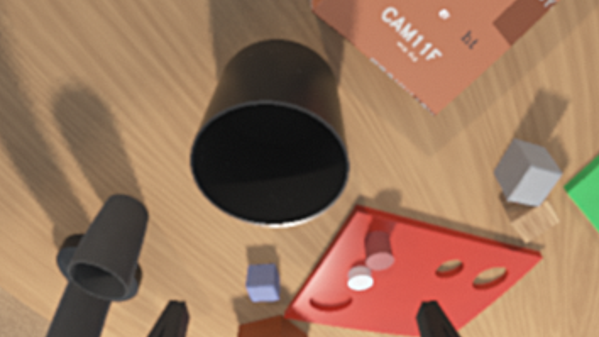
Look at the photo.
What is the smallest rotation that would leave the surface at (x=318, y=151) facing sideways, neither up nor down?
0°
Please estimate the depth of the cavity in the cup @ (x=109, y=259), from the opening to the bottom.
0.064 metres
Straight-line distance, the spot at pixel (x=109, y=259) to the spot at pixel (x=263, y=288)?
0.133 metres
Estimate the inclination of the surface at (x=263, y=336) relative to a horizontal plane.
90°
